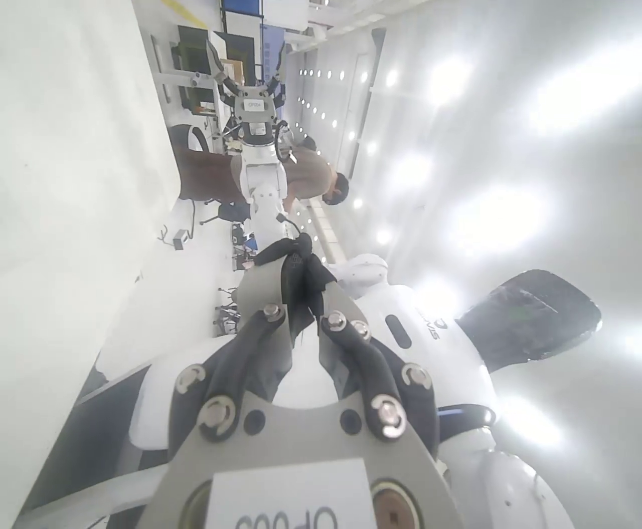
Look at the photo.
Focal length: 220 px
1. What's the depth of the surface at (338,293) in this frame, in meters?
0.11 m.
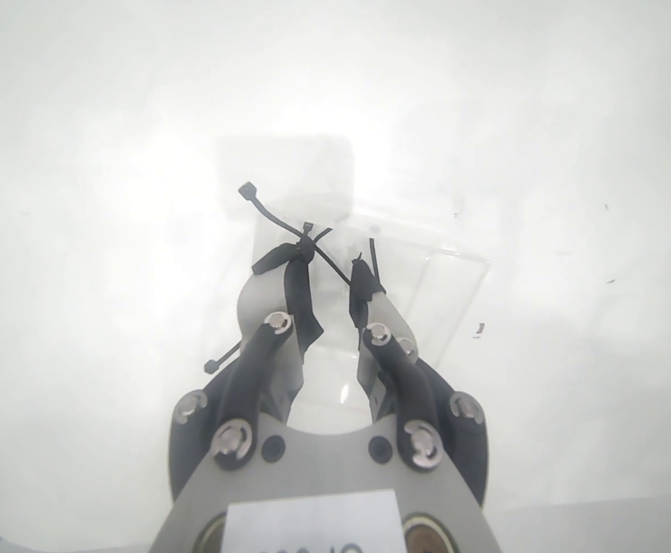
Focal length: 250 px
2. What's the depth of the surface at (525,388) in this frame, in meters?
0.18 m.
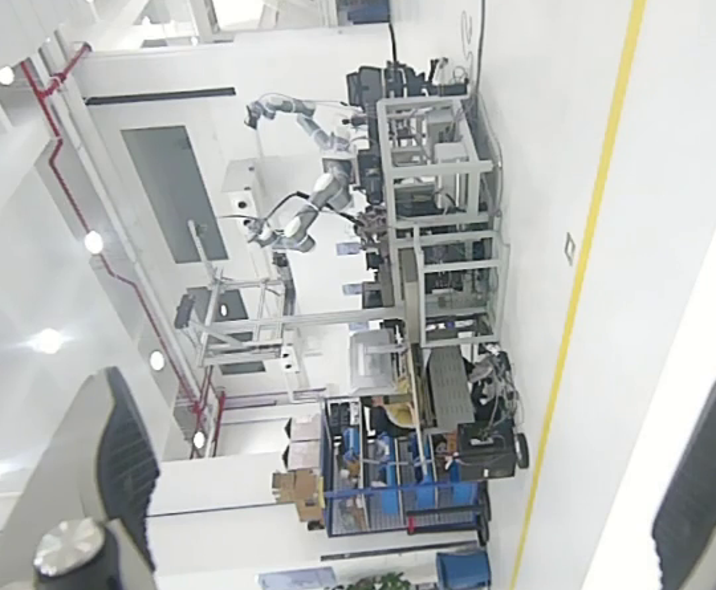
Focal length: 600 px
3. What's the depth of the surface at (66,55) in this frame, in meters?
5.72 m.
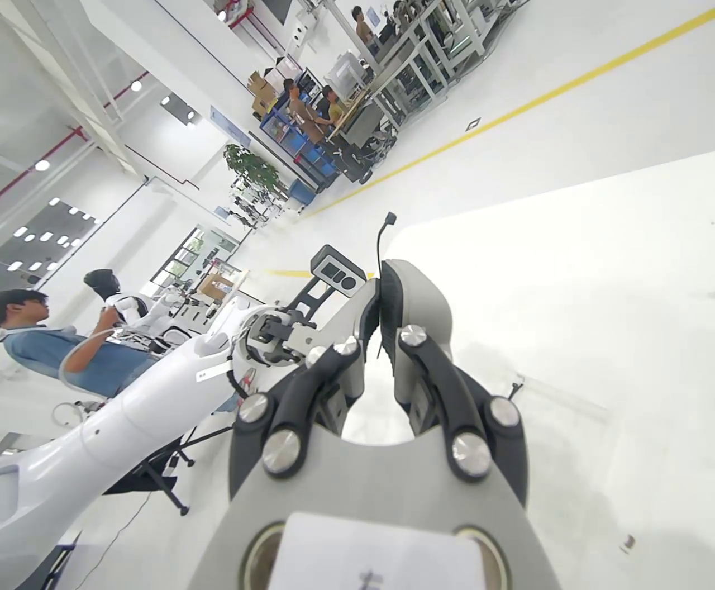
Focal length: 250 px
4. What's the depth of the surface at (442,177) in this frame, in meters?
2.15 m.
